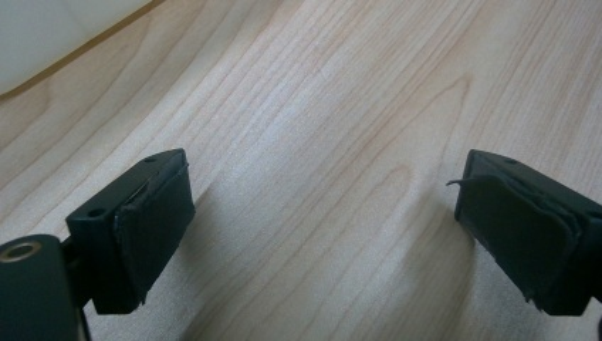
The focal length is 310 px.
Query: Out of the spot at pixel (x=355, y=64) and the spot at pixel (x=423, y=273), which is closer in? Use a full sentence.
Result: When the spot at pixel (x=355, y=64) and the spot at pixel (x=423, y=273) are compared by distance to the camera, the closer is the spot at pixel (x=423, y=273).
Query: What's the z-distance of the spot at pixel (x=257, y=253) from the camera in mm? Roughly is fine. Use a full sentence.
Result: The image puts the spot at pixel (x=257, y=253) at a depth of 94 mm.
Query: Depth estimate for the white compartment box @ (x=48, y=36), please. (Unit: mm) Roughly is fine. Use a full sentence.
Result: The white compartment box @ (x=48, y=36) has a depth from the camera of 112 mm.
Query: Please tell me the depth of the spot at pixel (x=284, y=264) as seen from the camera. (Unit: mm) Roughly is fine. Use a full sentence.
Result: The image puts the spot at pixel (x=284, y=264) at a depth of 92 mm.
